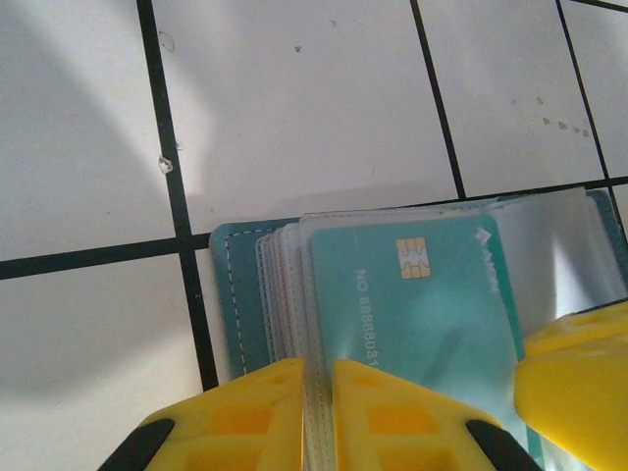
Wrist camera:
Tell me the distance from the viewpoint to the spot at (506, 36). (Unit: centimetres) Around 17.2 centimetres.
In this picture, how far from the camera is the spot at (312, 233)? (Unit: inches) Around 4.0 inches.
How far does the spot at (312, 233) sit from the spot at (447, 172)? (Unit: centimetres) Around 6.8 centimetres.
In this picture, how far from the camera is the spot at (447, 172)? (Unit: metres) Around 0.142 metres.
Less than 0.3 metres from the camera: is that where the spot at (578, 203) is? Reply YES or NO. YES.
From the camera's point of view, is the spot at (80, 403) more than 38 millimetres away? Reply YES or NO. YES.
